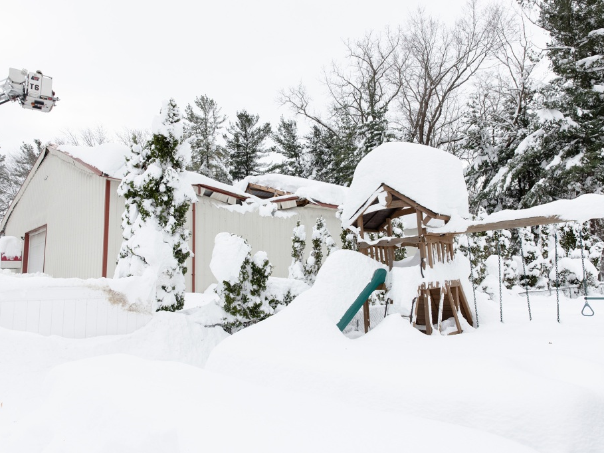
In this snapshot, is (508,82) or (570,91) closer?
(570,91)

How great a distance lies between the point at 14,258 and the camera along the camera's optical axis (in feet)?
42.5

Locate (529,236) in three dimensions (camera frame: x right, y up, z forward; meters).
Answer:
(6.84, -0.31, 11.31)

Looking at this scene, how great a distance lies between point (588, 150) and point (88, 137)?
29041mm

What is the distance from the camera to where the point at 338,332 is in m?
4.45

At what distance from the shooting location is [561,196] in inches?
627

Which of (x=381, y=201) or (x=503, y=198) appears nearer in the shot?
(x=381, y=201)

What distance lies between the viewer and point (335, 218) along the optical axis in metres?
13.5

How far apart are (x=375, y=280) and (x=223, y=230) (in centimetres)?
615

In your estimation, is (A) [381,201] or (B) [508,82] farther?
(B) [508,82]

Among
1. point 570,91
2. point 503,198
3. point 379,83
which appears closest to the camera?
point 570,91

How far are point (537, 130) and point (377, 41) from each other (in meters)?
12.0

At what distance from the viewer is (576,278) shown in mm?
11155

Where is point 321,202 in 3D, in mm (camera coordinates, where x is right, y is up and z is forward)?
(655, 825, 12777)

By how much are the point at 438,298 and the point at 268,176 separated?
10822mm

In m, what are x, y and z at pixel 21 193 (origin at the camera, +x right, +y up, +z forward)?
(-10.52, 1.23, 14.00)

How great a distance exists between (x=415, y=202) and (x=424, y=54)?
67.3 feet

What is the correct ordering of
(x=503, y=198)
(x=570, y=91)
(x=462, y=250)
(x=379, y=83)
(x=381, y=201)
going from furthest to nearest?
(x=379, y=83) → (x=503, y=198) → (x=570, y=91) → (x=462, y=250) → (x=381, y=201)

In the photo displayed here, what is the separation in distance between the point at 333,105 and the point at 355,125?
3.01 meters

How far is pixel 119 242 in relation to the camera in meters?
9.16

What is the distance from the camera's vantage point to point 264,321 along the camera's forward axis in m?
4.67

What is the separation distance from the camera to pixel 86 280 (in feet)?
18.7

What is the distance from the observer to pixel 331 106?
25214mm
